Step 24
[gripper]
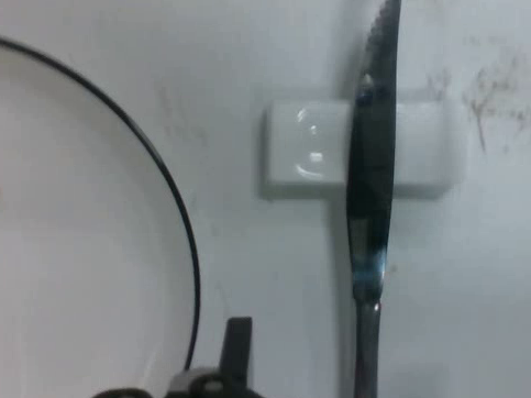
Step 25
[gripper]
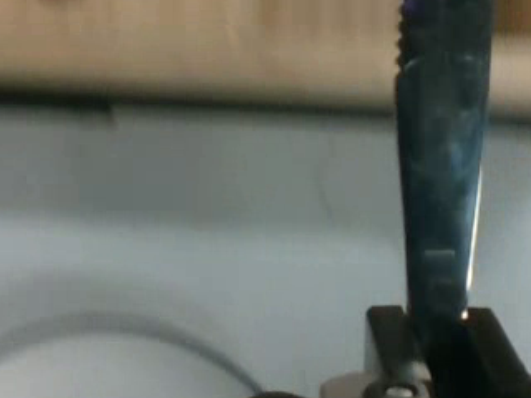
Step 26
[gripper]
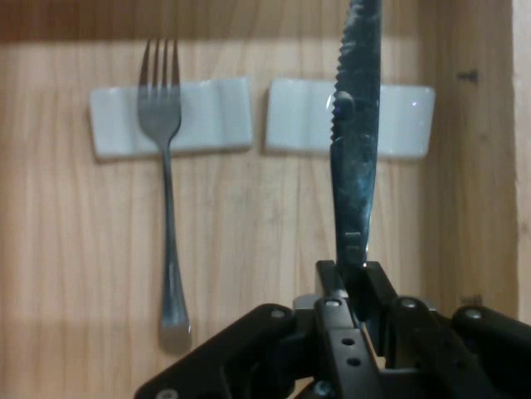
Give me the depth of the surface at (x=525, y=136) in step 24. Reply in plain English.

From where the picture was taken, the surface at (x=525, y=136) in step 24 is about 24.6cm away.

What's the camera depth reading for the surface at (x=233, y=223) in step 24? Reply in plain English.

The surface at (x=233, y=223) in step 24 appears at a camera distance of 24.8cm.

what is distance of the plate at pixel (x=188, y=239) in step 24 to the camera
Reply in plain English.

The plate at pixel (x=188, y=239) in step 24 is at a depth of 24.3cm.

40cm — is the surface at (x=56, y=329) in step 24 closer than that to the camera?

Yes.

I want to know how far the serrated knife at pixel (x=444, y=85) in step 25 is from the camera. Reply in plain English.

The distance from the camera to the serrated knife at pixel (x=444, y=85) in step 25 is 16.5cm.

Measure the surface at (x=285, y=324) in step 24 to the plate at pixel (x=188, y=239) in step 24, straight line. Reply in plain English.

Measured point to point, the surface at (x=285, y=324) in step 24 and the plate at pixel (x=188, y=239) in step 24 are 4.9cm apart.

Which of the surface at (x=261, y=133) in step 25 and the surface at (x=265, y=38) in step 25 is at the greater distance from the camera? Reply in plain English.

Between the surface at (x=265, y=38) in step 25 and the surface at (x=261, y=133) in step 25, the one that lies farther from the camera is the surface at (x=261, y=133) in step 25.

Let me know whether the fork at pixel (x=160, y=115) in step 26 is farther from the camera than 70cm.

No.

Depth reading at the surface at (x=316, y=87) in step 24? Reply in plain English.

From where the picture was taken, the surface at (x=316, y=87) in step 24 is about 24.5cm away.

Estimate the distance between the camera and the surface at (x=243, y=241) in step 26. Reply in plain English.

From where the picture was taken, the surface at (x=243, y=241) in step 26 is about 34.5cm away.

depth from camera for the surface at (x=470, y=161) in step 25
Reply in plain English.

The distance between the lens and the surface at (x=470, y=161) in step 25 is 16.8cm.

